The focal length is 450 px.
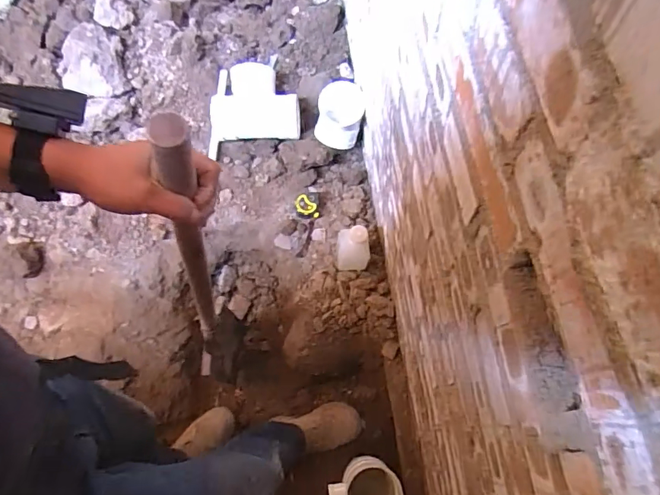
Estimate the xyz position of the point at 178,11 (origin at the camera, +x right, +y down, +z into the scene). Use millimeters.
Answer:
(-440, -691, 1349)

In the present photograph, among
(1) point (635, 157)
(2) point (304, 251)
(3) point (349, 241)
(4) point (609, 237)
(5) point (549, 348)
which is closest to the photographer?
(1) point (635, 157)

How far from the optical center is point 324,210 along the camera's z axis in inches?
50.63

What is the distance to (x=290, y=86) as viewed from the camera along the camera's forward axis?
1.323 meters

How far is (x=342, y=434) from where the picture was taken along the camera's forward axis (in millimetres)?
1161

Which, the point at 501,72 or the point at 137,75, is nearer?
the point at 501,72

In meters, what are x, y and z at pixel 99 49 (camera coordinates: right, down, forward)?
(-0.609, -0.525, 1.232)

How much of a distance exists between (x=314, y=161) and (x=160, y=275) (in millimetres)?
527

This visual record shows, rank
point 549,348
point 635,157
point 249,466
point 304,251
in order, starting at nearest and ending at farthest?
1. point 635,157
2. point 549,348
3. point 249,466
4. point 304,251

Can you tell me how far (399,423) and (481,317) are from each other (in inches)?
29.91

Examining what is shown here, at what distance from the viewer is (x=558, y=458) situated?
0.303 m

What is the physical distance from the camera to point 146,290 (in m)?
1.241

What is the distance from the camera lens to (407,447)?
106.3 centimetres

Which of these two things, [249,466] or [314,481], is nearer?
[249,466]

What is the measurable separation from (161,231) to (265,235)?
0.909 feet

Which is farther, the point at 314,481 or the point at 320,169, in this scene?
the point at 320,169

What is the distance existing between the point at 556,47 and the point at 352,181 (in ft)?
3.563

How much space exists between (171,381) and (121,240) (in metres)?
0.413

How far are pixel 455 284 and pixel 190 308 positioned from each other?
3.246 feet

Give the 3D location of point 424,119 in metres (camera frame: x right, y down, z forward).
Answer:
(0.117, -0.158, 0.549)

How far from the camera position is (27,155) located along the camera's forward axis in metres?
0.403

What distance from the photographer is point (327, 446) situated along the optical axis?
1168mm

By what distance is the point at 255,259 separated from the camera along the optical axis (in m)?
1.400
